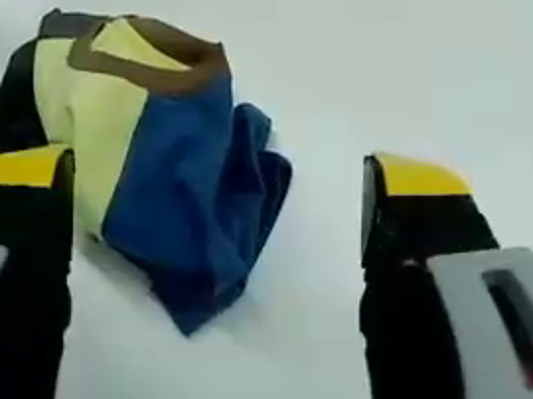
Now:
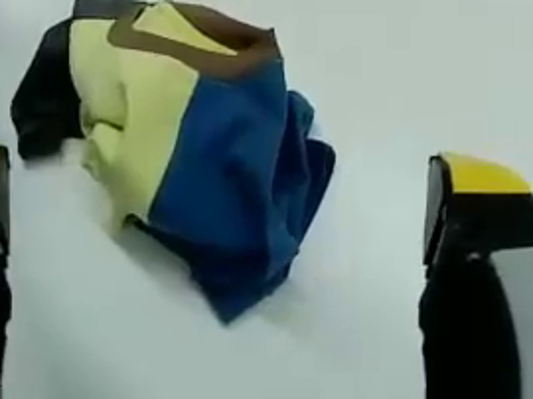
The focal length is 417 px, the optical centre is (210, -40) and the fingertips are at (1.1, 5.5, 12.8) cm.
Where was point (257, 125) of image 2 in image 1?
[204, 142]
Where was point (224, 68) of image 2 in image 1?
[173, 85]
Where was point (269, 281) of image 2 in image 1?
[219, 297]
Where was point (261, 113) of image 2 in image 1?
[208, 130]
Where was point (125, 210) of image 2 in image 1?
[85, 228]
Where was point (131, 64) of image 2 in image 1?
[80, 87]
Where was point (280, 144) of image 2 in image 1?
[224, 161]
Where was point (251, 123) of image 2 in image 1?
[198, 140]
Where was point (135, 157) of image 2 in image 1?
[85, 178]
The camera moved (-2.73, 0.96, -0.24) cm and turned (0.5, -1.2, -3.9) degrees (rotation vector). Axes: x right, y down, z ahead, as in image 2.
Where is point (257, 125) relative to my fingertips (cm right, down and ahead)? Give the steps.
In image 1: (204, 142)
Lens distortion: too large to triangulate
Estimated depth ≈ 18.7 cm
Right of the camera ≈ 2.3 cm
Down from the camera ≈ 7.8 cm
Offset = (right, down, depth) − fingertips = (2.3, 7.8, 18.7) − (1.1, 5.5, 12.8) = (1.2, 2.3, 5.9) cm
Between the fingers? no
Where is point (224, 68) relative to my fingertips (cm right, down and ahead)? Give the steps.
In image 1: (173, 85)
Lens distortion: small
Without the rotation = (173, 85) rotated by (-0.5, 1.2, 3.9) degrees = (173, 86)
Shift in x = 173 − 224 = -51 px
Pixels from centre = 173 − 210 = -37 px
Depth = (focal length × move right − pixels from centre × move ahead) / shift = (417 × (-2.73) − (-37) × (-0.24)) / (-51) = (-1138.41 − 8.88) / (-51) = -1147.29 / (-51) = 22.5 cm
Right of the camera = (x − centre x) × depth / focal length = (224 − 210) × 22.5 / 417 = 0.8 cm
Down from the camera = (y − centre y) × depth / focal length = (68 − (-40)) × 22.5 / 417 = 5.8 cm
Offset = (right, down, depth) − fingertips = (0.8, 5.8, 22.5) − (1.1, 5.5, 12.8) = (-0.3, 0.3, 9.7) cm
Between the fingers? no
